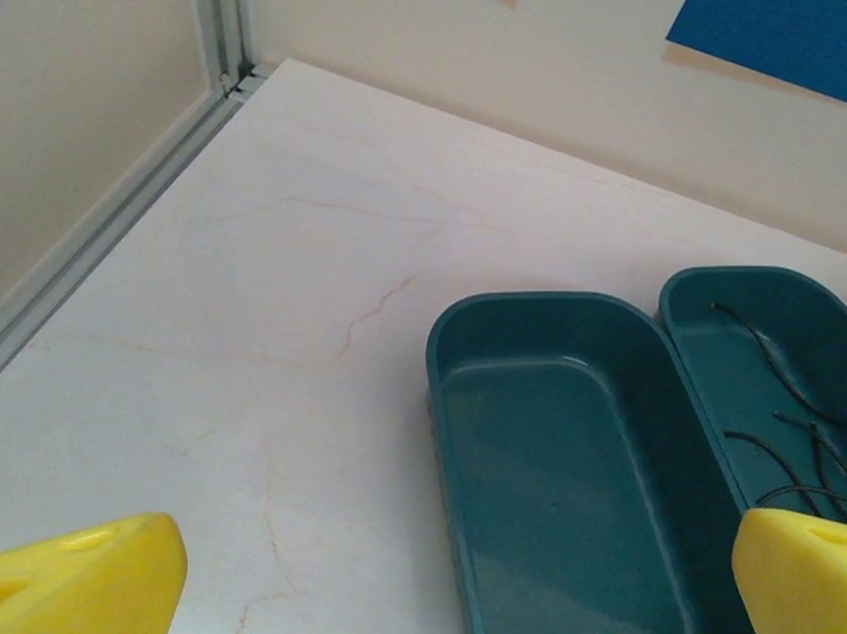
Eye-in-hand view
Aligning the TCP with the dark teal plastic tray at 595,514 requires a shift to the right.
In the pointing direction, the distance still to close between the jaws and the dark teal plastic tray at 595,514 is 194 mm.
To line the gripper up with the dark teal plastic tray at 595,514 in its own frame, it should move 89 mm to the right and 180 mm down.
